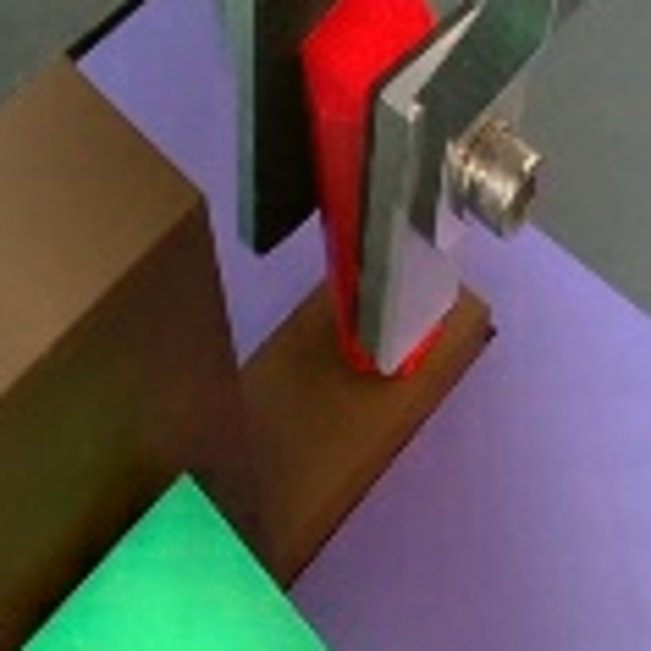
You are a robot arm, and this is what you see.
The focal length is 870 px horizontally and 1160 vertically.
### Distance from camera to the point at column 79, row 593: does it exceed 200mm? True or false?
False.

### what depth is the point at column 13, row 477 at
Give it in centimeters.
9.6cm.

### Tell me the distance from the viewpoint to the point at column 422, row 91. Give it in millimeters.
118mm.

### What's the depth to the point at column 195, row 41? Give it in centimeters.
24.4cm.

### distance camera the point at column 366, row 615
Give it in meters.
0.159m.

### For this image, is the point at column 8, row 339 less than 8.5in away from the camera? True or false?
True.

